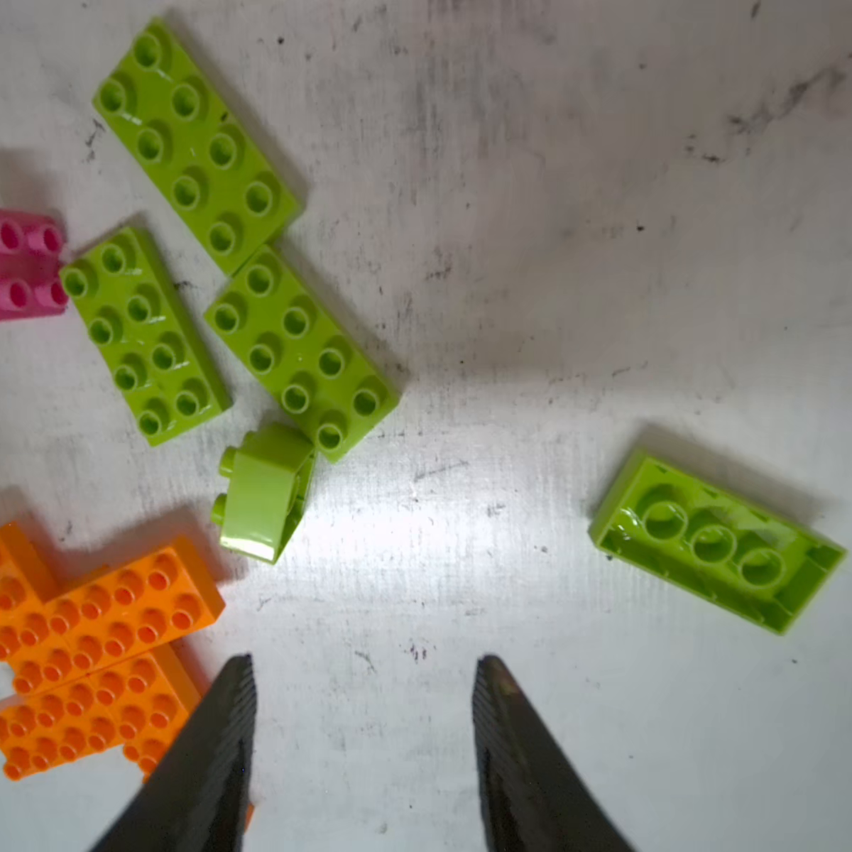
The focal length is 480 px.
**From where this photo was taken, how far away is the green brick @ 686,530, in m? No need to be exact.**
~0.15 m

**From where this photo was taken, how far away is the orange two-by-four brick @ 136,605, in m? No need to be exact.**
~0.18 m

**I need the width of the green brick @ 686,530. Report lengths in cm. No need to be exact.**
~3 cm

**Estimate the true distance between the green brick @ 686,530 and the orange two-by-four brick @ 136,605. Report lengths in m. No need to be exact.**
~0.19 m

